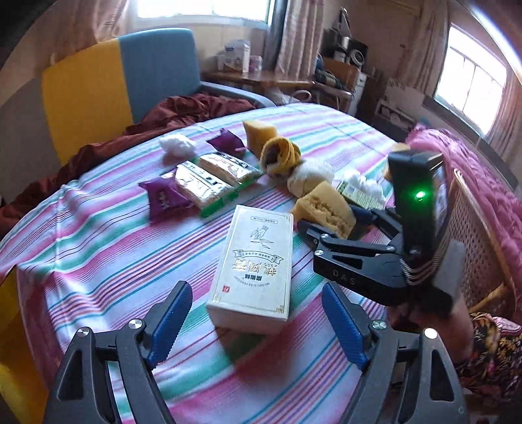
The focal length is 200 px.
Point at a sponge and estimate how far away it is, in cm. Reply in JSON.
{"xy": [326, 208], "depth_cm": 21.3}
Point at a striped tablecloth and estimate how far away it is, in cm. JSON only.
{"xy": [97, 247], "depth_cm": 18.6}
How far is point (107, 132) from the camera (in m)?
0.601
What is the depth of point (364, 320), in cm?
7.6
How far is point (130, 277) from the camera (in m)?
0.171
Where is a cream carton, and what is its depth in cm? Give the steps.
Position in the image: (254, 267)
Edge pixels: (218, 264), (291, 276)
Apparent size = √((291 − 218)² + (276 − 264)²) = 74 px
Physical size ≈ 5.1 cm
Depth = focal length × physical size / apparent size = 200 × 5.1 / 74 = 13.8 cm
